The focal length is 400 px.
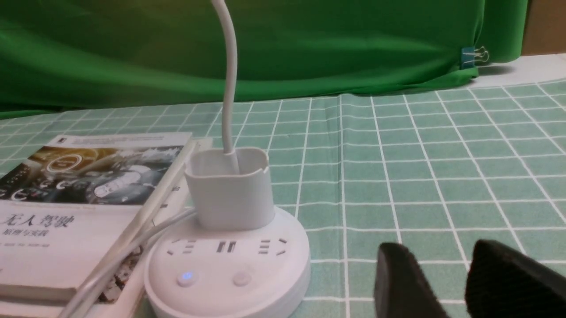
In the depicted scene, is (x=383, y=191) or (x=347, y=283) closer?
(x=347, y=283)

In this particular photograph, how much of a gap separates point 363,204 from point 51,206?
0.309 meters

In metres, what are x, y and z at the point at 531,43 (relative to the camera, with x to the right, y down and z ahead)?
(0.436, -0.224, 0.732)

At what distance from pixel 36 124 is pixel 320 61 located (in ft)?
1.581

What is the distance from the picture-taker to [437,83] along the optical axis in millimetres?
658

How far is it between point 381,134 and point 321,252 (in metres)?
0.233

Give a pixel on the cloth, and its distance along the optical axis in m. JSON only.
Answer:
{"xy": [419, 176], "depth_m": 0.445}

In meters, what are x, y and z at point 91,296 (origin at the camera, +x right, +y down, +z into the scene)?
(-0.155, 0.101, 0.312)

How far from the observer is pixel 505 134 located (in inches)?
19.95

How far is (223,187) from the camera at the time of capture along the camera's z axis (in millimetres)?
325

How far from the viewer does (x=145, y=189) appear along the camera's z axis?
40.5 centimetres

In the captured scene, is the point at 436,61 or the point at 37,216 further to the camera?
the point at 436,61

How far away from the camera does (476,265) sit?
106 mm

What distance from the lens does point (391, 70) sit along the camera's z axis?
67.3 cm

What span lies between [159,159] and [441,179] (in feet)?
1.028

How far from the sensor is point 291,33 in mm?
646

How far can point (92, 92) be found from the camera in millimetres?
690

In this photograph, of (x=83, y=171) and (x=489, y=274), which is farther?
(x=83, y=171)
